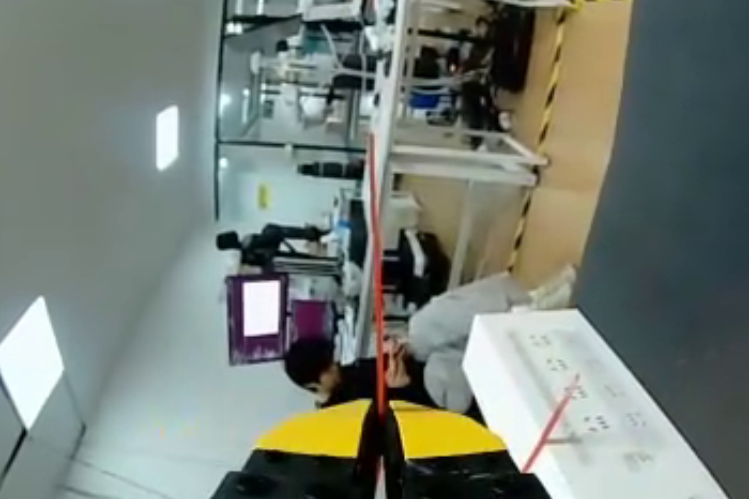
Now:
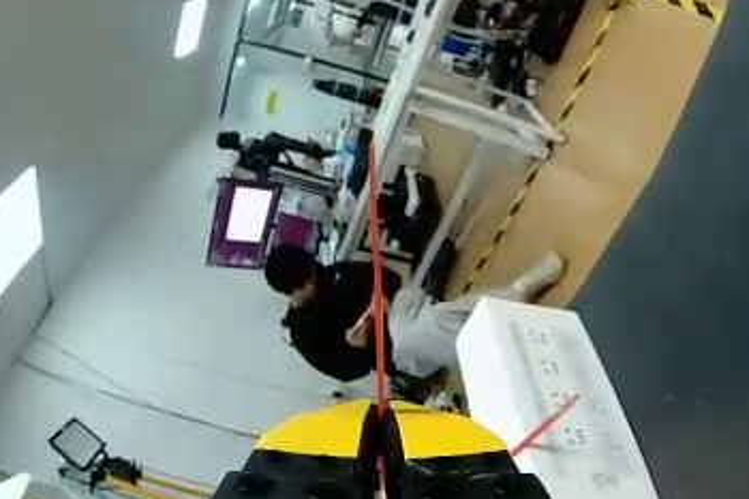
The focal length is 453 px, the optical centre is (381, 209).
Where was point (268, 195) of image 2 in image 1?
[276, 285]
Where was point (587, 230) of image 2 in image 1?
hidden
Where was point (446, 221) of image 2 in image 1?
[455, 272]
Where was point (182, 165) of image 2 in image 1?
[188, 274]
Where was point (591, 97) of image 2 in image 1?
[562, 112]
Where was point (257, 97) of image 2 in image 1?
[248, 194]
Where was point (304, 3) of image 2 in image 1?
[273, 92]
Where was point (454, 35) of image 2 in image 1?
[420, 89]
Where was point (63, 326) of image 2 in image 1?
[100, 448]
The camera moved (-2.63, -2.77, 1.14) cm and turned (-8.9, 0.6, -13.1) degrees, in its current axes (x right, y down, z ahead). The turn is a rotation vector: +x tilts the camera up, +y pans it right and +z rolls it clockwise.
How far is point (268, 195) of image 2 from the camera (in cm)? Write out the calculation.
In image 1: (276, 285)
Lens distortion: small
Without the rotation = (276, 285) rotated by (8.9, -0.6, 13.1) degrees = (266, 189)
Disparity in y = 189 - 195 = -6 px, too small to triangulate
Estimated depth ≈ 249.8 cm
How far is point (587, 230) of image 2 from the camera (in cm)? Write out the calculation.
In image 1: hidden, so can't triangulate
Estimated depth ≈ 156.6 cm
